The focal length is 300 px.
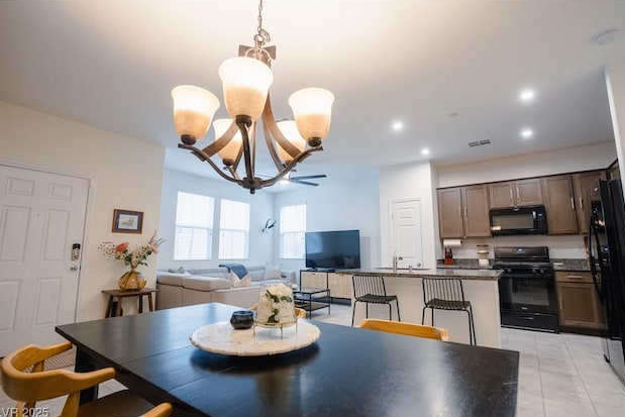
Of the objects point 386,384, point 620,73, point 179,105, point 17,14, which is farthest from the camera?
point 620,73

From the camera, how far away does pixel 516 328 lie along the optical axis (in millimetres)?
4633

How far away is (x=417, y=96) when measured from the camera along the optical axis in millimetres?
3318

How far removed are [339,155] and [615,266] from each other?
3.82 metres

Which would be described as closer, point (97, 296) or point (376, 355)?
point (376, 355)

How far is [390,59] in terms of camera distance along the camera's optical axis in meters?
2.66

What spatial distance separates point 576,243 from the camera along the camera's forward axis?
15.9ft

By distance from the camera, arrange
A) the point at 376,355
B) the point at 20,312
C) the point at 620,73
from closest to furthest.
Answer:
the point at 376,355 → the point at 620,73 → the point at 20,312

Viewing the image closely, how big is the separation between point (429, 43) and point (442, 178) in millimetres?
3987

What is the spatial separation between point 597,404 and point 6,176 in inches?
245

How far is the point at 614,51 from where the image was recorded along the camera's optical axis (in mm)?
2586

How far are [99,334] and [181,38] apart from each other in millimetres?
2185

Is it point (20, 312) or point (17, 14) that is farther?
point (20, 312)

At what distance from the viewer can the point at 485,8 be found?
2.11 metres

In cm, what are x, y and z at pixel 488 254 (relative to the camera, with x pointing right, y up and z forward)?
(322, -85, 547)

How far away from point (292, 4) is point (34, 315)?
4.36m

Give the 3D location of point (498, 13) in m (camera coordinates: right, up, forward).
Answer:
(1.34, 1.40, 2.15)

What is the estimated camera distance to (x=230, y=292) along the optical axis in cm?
424

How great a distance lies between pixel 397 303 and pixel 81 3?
13.3 ft

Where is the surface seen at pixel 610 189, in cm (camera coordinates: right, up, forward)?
(282, 18, 282)

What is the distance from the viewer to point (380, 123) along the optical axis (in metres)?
4.03

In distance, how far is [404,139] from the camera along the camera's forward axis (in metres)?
4.59

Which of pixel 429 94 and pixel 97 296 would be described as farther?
pixel 97 296
